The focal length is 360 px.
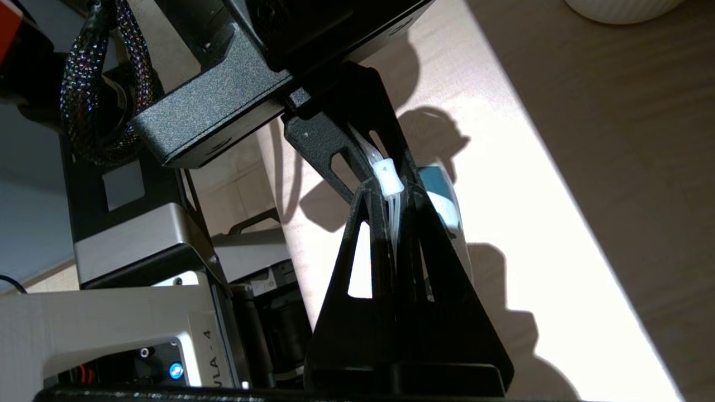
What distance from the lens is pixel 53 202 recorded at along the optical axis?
2.985 feet

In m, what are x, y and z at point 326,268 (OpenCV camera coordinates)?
(-0.024, 0.050, 0.262)

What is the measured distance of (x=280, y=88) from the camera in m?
0.112

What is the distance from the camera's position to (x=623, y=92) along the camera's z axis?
0.244 meters

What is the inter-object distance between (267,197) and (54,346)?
989 mm

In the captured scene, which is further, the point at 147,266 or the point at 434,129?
the point at 147,266

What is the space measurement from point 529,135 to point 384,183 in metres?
0.178

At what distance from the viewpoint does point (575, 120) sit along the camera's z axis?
247 millimetres

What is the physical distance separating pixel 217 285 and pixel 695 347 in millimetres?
418

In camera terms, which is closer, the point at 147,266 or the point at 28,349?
the point at 28,349

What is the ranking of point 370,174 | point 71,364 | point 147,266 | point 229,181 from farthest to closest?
point 229,181
point 147,266
point 71,364
point 370,174

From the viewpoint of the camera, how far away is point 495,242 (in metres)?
0.240

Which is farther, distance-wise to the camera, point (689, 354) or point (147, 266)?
point (147, 266)

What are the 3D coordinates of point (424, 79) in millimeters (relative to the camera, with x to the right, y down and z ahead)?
(52, -96, 285)

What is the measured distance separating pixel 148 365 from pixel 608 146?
0.483 metres

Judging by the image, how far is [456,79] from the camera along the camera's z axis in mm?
278

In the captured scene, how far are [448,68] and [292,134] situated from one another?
0.194 metres

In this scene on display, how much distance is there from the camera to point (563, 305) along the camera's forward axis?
0.219m

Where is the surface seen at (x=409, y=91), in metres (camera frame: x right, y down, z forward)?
(0.040, -0.086, 0.286)

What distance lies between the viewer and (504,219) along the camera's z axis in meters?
0.242

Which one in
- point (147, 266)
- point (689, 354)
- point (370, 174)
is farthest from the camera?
point (147, 266)

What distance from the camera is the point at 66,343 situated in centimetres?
22.7

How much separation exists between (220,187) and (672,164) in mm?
1229
